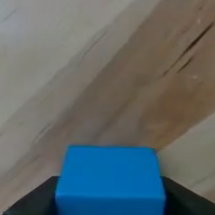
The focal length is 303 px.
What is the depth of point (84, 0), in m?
0.089
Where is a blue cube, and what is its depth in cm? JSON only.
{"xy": [110, 206], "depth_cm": 8.5}
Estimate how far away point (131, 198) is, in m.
0.084
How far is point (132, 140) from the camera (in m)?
0.107
